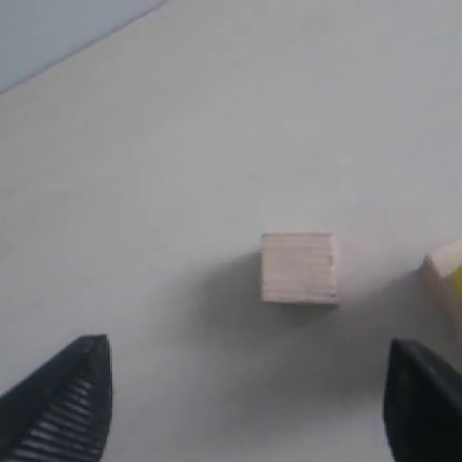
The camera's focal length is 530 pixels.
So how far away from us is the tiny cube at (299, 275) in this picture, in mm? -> About 358 mm.
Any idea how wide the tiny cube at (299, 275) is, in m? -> About 0.050 m across.
